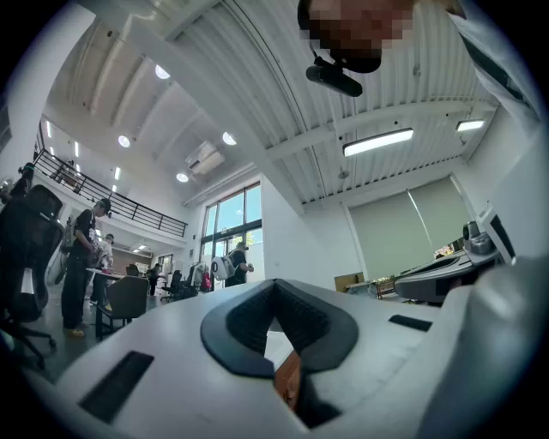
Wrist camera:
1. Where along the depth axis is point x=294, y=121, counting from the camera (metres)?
1.46m
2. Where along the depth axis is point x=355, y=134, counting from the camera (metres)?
1.60m
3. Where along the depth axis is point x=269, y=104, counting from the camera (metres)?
1.24m
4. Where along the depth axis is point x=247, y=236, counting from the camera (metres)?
4.55m
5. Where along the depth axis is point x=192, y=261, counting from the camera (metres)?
5.08m
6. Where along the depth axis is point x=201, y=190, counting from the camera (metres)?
6.02m
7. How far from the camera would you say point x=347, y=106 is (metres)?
1.23m
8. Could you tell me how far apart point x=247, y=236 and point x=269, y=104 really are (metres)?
3.97m
